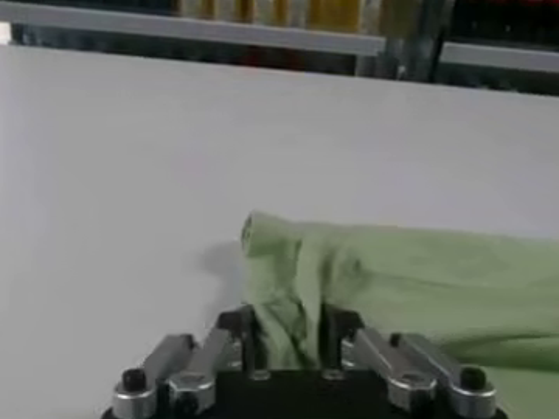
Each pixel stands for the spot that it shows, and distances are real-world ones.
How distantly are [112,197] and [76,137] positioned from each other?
0.300 ft

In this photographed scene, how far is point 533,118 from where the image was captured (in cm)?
52.2

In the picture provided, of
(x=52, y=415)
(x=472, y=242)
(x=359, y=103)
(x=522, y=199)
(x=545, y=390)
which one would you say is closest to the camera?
(x=52, y=415)

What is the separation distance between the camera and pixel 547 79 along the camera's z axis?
134.7cm

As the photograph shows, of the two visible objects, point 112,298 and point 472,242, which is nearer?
point 112,298

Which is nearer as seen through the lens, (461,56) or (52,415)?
(52,415)

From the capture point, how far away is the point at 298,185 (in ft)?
1.16

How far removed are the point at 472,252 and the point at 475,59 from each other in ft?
2.99

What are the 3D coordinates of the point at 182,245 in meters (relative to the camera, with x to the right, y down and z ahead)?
(-0.054, 0.020, 0.282)

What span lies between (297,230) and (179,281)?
6.8 centimetres

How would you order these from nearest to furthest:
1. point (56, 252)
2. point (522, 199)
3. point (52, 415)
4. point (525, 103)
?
point (52, 415), point (56, 252), point (522, 199), point (525, 103)

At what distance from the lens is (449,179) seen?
39.0 centimetres

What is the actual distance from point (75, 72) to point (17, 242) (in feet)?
0.91

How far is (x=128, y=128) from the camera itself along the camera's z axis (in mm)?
399

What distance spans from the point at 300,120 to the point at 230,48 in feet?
2.82

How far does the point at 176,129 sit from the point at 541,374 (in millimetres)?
297

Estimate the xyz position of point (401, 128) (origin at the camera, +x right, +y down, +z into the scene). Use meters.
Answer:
(0.108, -0.073, 0.462)

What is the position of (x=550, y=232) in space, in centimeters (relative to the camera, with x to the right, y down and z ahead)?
(17.5, 1.5, 34.0)

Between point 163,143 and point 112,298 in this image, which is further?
point 163,143

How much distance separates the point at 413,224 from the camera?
327 mm

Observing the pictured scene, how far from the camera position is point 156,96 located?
0.46 m

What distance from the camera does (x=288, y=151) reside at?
1.303 ft

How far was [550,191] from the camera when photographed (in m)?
0.39
